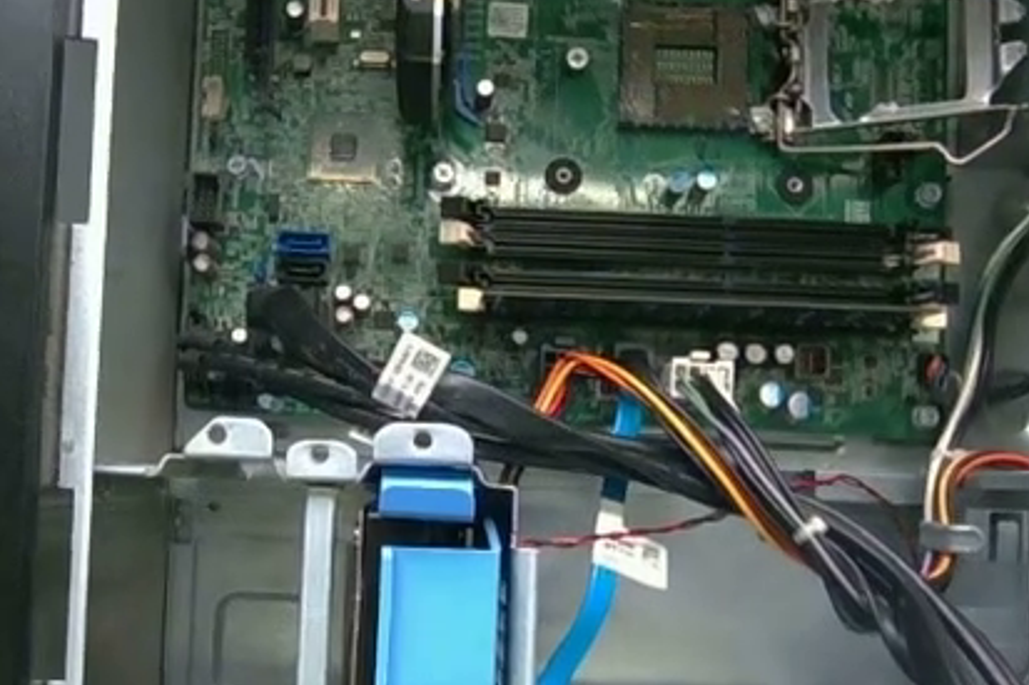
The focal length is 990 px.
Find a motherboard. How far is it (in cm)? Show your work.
Position in the image: (492, 58)
Endpoints: (195, 138), (903, 138)
Span in the image = 903 − 195 = 708 px
Real span ≈ 22.4 cm
Depth = focal length × real span / span in the image = 990 × 22.4 / 708 = 31.3 cm
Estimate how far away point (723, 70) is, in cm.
31.7
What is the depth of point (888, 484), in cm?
31.8
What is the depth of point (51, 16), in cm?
16.1
